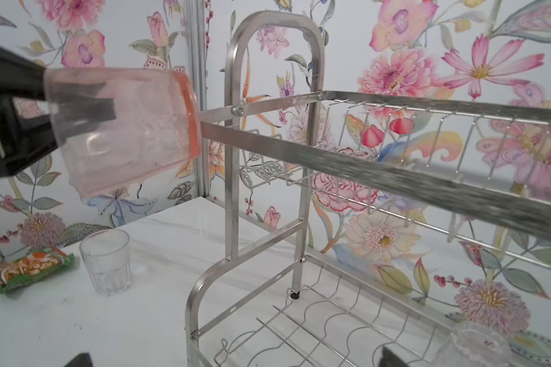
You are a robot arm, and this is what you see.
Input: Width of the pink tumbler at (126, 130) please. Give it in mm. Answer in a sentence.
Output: The breadth of the pink tumbler at (126, 130) is about 81 millimetres.
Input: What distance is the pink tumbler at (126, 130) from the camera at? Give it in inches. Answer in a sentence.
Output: From the viewpoint of this photo, the pink tumbler at (126, 130) is 6.5 inches away.
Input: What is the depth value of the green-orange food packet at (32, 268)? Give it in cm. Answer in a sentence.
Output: Along the camera's viewing axis, the green-orange food packet at (32, 268) is 55.0 centimetres out.
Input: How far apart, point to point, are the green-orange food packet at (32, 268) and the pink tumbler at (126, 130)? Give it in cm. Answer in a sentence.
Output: Measured in 3D, the distance from the green-orange food packet at (32, 268) to the pink tumbler at (126, 130) is 52.4 centimetres.
